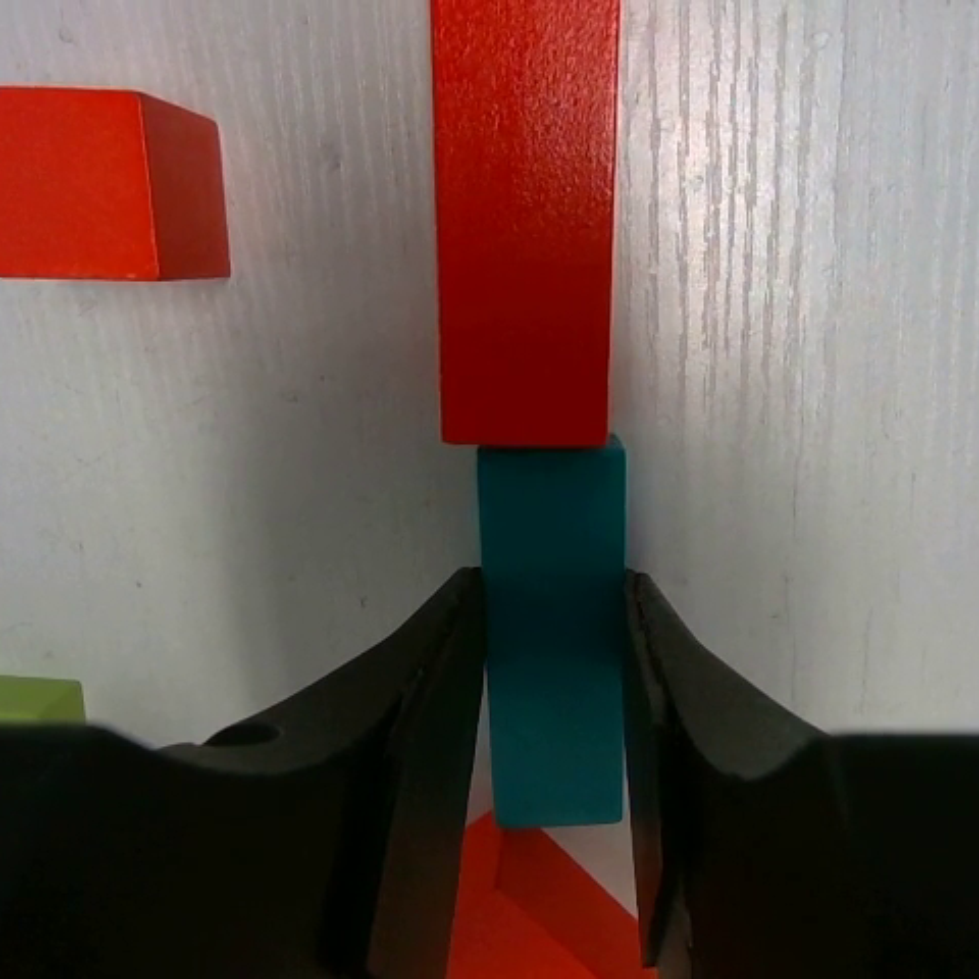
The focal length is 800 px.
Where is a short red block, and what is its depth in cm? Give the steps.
Location: (96, 182)
Endpoints: (92, 277), (95, 89)
Apparent span = sqrt((95 - 92)^2 + (277 - 89)^2) = 188 px
Real span: about 2.5 cm
Depth = focal length * real span / apparent span = 800 * 2.5 / 188 = 10.6 cm
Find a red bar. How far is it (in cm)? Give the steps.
Location: (523, 66)
Endpoints: (437, 223), (612, 223)
Apparent span = 612 - 437 = 175 px
Real span: about 2.5 cm
Depth = focal length * real span / apparent span = 800 * 2.5 / 175 = 11.4 cm
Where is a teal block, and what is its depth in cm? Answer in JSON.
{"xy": [551, 500], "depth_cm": 13.5}
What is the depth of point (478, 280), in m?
0.114
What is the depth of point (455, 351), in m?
0.117
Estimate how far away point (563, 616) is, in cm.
14.0
